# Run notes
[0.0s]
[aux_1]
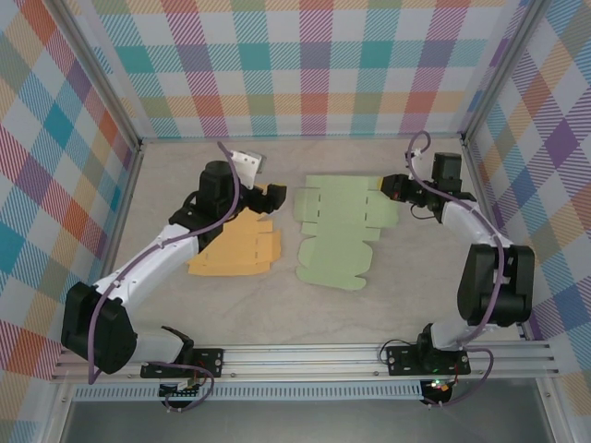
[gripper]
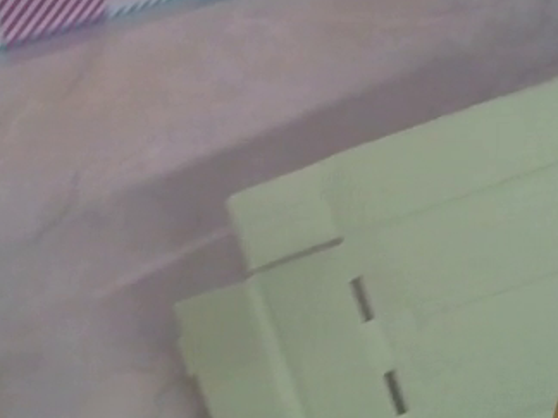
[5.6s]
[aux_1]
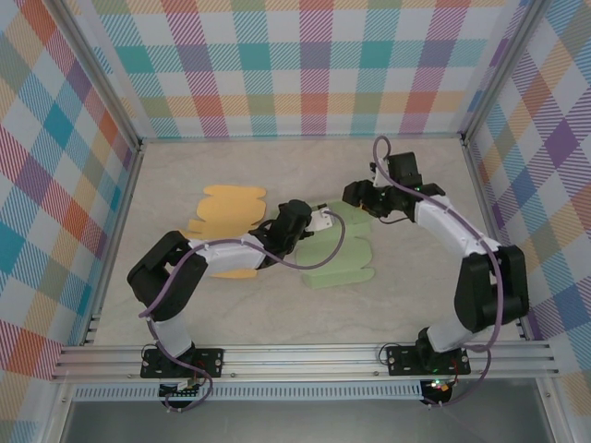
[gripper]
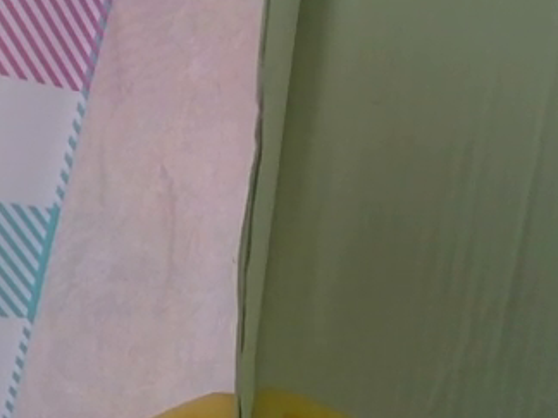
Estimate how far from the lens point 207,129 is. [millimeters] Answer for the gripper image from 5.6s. about 318 mm
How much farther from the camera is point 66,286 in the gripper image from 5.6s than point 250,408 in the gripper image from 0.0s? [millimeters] 110 mm
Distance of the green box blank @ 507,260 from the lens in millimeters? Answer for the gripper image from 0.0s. about 303 mm
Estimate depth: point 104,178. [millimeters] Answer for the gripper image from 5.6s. about 399 mm
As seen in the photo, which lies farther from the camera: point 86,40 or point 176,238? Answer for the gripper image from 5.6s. point 86,40
